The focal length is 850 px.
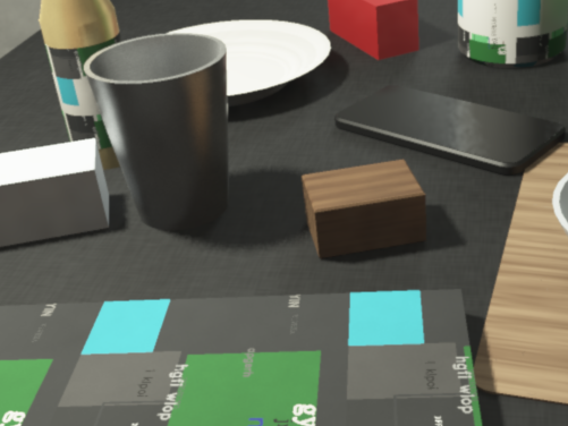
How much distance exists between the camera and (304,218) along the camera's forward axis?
0.481 metres

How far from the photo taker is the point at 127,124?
0.446m

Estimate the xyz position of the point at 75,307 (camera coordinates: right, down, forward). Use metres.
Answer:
(-0.098, 0.044, 0.403)

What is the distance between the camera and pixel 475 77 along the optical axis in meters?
0.634

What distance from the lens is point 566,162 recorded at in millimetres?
503

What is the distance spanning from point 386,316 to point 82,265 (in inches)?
7.02

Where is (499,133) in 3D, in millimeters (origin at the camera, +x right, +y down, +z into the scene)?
(135, -50, 531)

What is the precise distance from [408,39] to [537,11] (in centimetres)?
11.1

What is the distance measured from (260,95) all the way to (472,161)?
0.606 ft

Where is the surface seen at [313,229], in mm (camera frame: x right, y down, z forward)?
(16, 9, 447)

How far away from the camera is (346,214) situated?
1.415 ft

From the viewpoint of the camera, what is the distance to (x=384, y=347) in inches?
13.93

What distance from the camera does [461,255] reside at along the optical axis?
432 mm

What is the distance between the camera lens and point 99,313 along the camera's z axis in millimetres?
397

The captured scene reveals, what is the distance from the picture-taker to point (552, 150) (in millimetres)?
519
